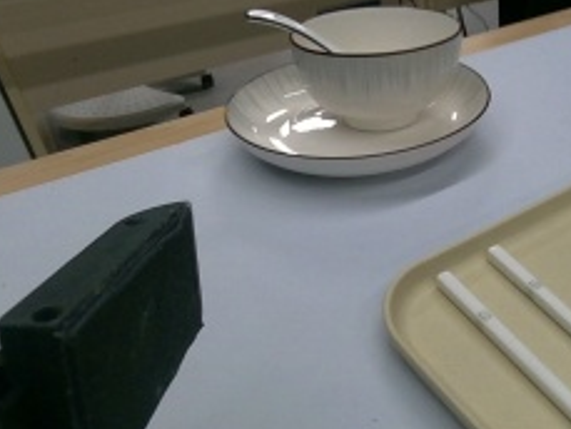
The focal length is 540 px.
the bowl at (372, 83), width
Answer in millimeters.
100 millimeters.

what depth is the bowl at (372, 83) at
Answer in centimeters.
32.4 centimeters.

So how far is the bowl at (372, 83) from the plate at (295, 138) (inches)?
3.1 inches.

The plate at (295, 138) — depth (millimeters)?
376 millimeters.

